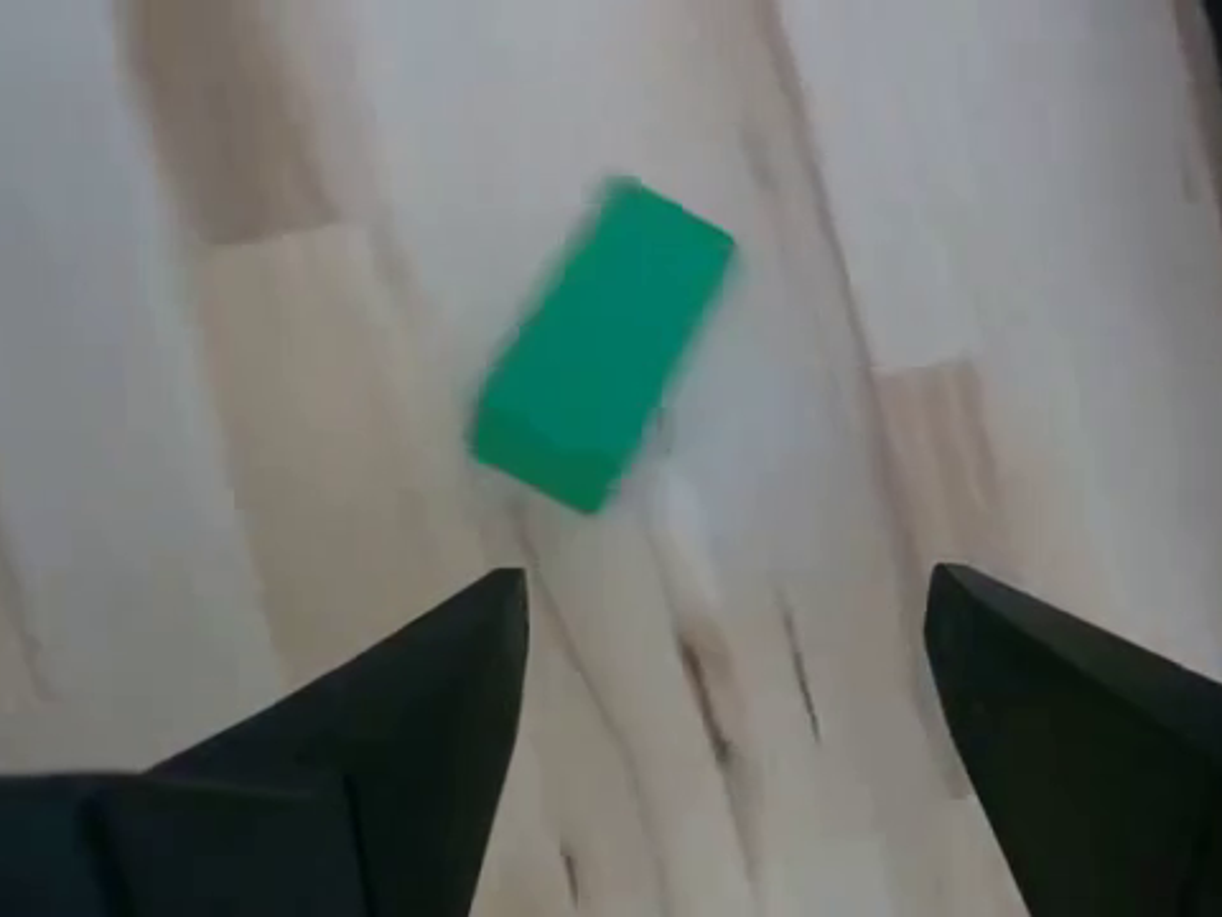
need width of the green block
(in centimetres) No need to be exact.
3 centimetres.

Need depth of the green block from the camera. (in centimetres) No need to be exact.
14 centimetres.

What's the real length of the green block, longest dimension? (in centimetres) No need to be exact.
6 centimetres.

